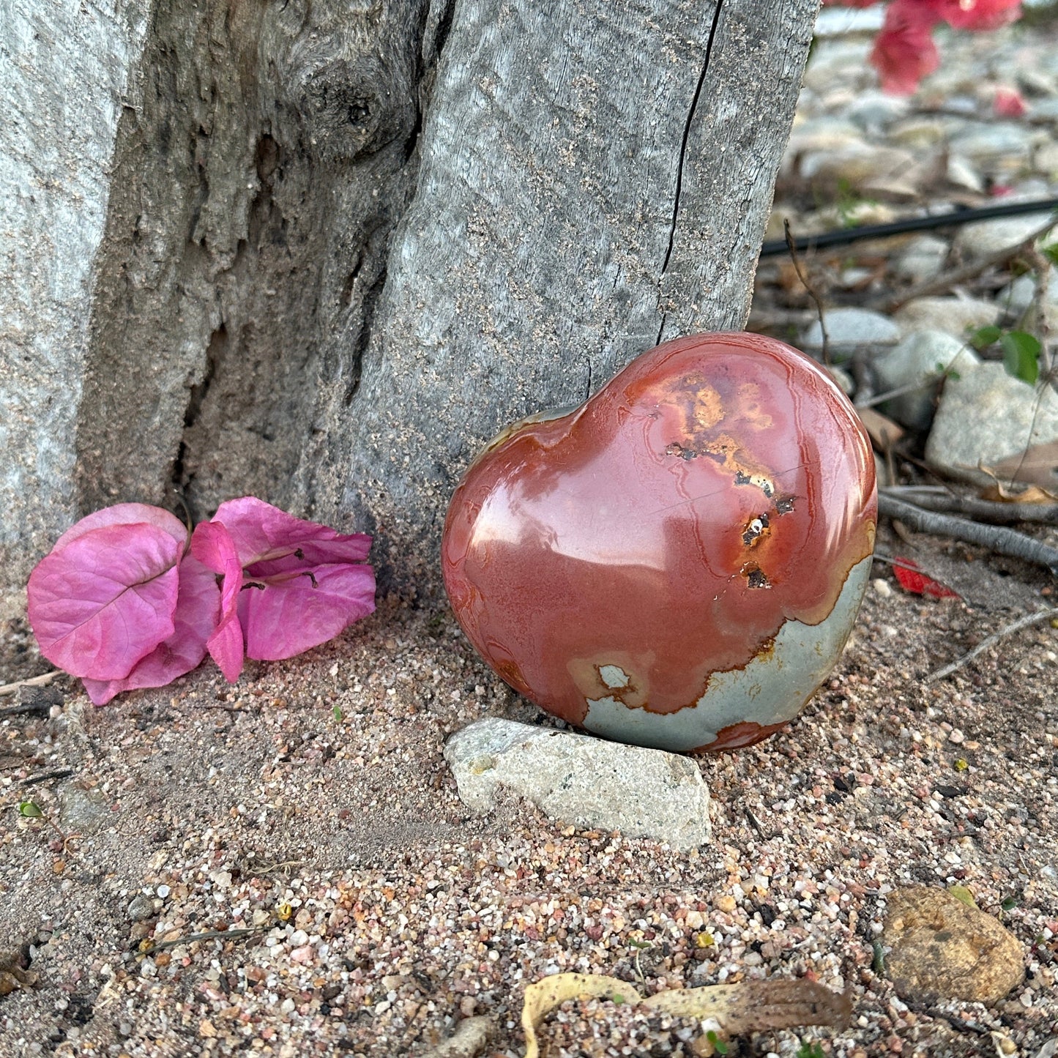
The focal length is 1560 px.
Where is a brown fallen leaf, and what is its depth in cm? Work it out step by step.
Location: (758, 1005)
Opposite edges: (643, 1003), (851, 1007)
Size in pixels = √((851 − 643)² + (1007 − 1003)²) = 208 px
Physical size ≈ 3.6 cm
Depth = focal length × physical size ÷ size in pixels = 1560 × 3.6 ÷ 208 = 27.0 cm
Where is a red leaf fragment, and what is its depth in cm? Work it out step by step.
Location: (919, 580)
Opposite edges: (893, 565), (960, 598)
Size in pixels = √((960 − 893)² + (598 − 565)²) = 75 px
Physical size ≈ 1.9 cm
Depth = focal length × physical size ÷ size in pixels = 1560 × 1.9 ÷ 75 = 39.5 cm
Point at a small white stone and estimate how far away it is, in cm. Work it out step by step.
Location: (582, 780)
Opposite edges: (444, 748), (706, 810)
Size in pixels = √((706 − 444)² + (810 − 748)²) = 269 px
Physical size ≈ 5.3 cm
Depth = focal length × physical size ÷ size in pixels = 1560 × 5.3 ÷ 269 = 30.7 cm
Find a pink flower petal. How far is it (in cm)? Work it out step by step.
Location: (228, 566)
Opposite edges: (213, 522), (234, 680)
Size in pixels = √((234 − 213)² + (680 − 522)²) = 159 px
Physical size ≈ 3.3 cm
Depth = focal length × physical size ÷ size in pixels = 1560 × 3.3 ÷ 159 = 32.4 cm
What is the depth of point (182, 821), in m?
0.313
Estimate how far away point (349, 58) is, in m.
0.329
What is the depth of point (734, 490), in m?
0.292
